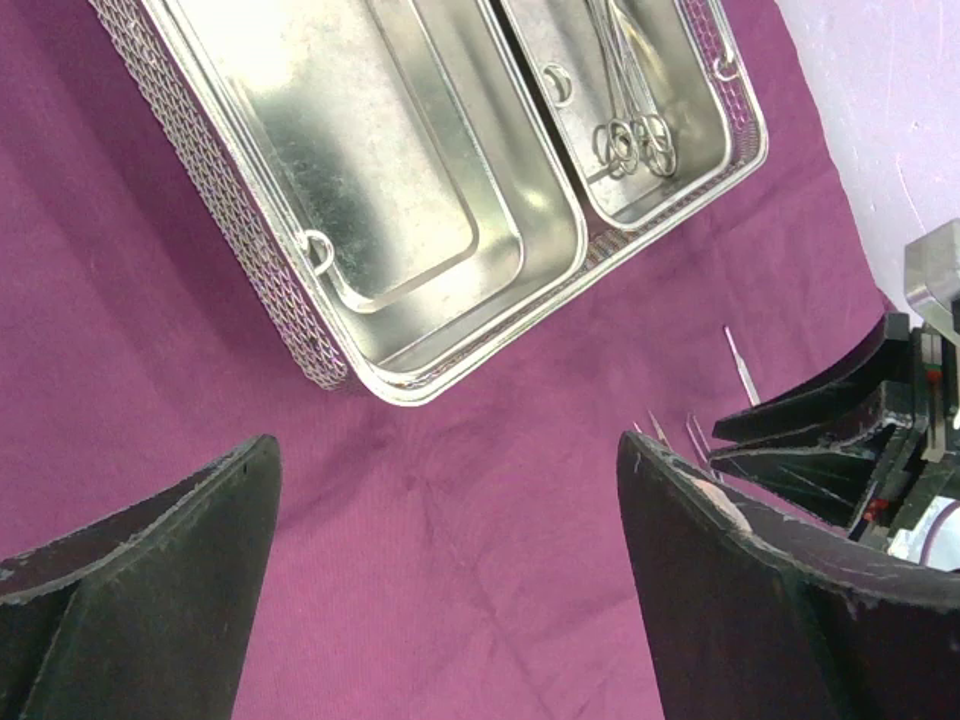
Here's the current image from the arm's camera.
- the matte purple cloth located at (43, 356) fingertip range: 186 millimetres
